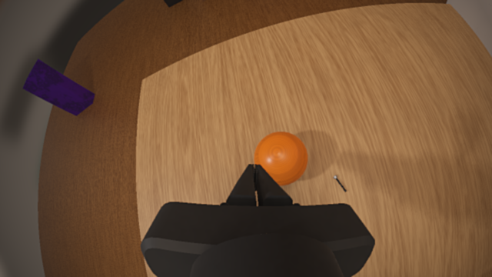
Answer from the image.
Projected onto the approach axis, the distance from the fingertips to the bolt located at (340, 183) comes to 1.6 in.
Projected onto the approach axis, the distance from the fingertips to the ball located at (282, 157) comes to 1.1 in.
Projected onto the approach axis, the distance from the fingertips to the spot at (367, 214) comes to 0.5 in.
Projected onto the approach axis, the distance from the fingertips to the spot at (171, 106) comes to 7.1 in.
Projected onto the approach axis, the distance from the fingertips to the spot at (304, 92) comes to 4.7 in.
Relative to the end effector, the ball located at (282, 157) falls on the right.
